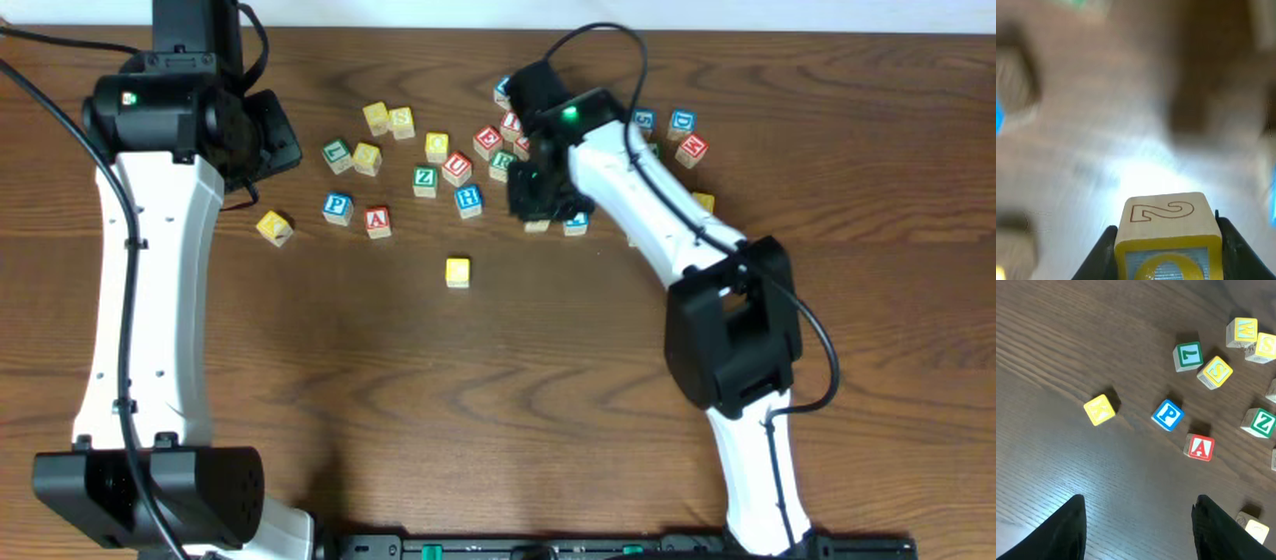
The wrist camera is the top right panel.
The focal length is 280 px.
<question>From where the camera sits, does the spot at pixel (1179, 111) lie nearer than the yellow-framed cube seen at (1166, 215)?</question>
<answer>No</answer>
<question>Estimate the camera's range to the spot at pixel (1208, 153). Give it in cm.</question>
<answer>13.8 cm</answer>
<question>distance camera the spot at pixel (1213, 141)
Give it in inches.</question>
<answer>5.3 in</answer>
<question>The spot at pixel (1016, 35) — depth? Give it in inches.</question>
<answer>5.4 in</answer>
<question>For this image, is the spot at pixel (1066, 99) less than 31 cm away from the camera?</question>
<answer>Yes</answer>
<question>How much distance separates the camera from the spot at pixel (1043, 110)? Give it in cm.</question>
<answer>14.8 cm</answer>
